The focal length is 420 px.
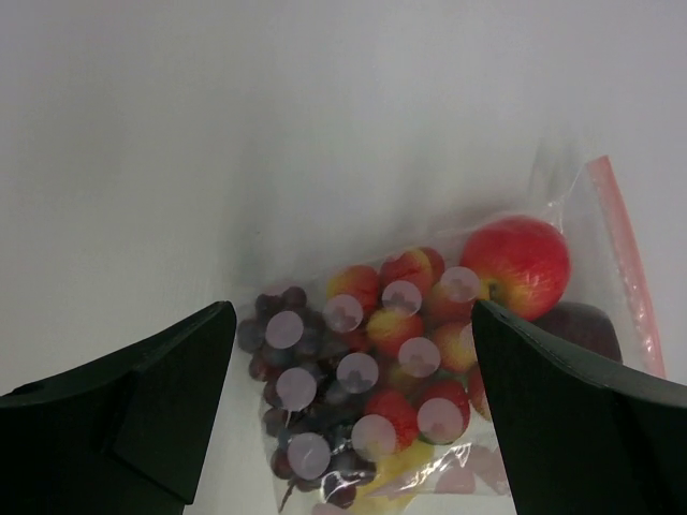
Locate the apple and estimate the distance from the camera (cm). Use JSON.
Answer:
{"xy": [516, 266], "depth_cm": 28.6}

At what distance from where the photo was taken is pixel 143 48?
33.0 centimetres

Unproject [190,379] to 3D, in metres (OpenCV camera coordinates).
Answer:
(-0.042, 0.032, 0.111)

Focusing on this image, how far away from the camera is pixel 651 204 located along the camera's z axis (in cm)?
37.3

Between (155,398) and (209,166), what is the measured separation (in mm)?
276

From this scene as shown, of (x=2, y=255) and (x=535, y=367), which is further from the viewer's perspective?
(x=2, y=255)

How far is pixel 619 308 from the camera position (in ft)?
1.225

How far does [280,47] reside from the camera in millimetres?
340

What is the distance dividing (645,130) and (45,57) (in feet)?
1.660

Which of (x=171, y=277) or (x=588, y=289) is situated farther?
(x=588, y=289)

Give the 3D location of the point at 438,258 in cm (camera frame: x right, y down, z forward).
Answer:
(6.6, 0.0, 31.2)

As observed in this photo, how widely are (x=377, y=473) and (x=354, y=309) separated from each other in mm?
101

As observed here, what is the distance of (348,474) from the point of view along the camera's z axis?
24.8cm

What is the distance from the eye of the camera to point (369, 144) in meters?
0.349

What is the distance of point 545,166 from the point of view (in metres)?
0.363

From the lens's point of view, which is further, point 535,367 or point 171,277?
point 171,277

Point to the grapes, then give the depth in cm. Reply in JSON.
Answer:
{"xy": [301, 366], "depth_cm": 26.7}

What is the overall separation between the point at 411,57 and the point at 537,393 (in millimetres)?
323

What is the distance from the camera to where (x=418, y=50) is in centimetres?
35.0
